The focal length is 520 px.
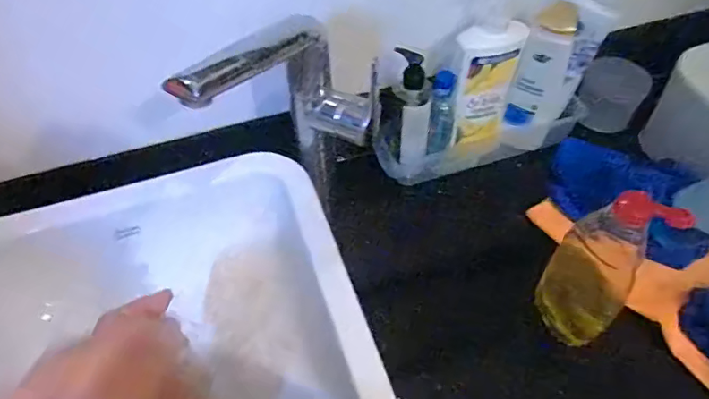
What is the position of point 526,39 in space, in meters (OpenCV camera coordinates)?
(0.209, -0.194, 0.627)

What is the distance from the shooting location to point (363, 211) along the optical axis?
730 millimetres

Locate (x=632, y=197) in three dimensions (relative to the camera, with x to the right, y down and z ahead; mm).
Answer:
(238, -2, 443)

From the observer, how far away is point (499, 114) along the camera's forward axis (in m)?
0.693

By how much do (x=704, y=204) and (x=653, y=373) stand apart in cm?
20.0

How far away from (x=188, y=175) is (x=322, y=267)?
18.8cm

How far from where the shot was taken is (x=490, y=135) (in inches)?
28.35

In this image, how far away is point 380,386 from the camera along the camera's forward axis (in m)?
0.423

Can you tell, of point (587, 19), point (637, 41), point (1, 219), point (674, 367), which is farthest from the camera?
point (637, 41)

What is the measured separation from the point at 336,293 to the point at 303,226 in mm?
80

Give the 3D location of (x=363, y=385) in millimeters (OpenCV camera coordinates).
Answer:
(7, 152, 423)

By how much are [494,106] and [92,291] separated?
0.527m

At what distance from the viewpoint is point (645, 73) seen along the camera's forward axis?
2.361 feet

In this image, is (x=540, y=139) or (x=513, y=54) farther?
(x=540, y=139)

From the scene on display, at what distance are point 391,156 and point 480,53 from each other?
175 mm

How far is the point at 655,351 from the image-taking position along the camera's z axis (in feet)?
1.908

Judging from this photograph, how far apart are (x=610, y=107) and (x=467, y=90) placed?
255mm

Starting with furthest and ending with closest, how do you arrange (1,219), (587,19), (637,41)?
(637,41) → (587,19) → (1,219)

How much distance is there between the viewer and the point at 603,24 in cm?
63.2

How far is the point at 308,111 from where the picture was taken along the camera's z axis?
0.521 m

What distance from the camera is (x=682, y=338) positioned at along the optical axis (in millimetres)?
579

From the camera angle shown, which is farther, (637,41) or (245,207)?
(637,41)

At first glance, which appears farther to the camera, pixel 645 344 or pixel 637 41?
pixel 637 41
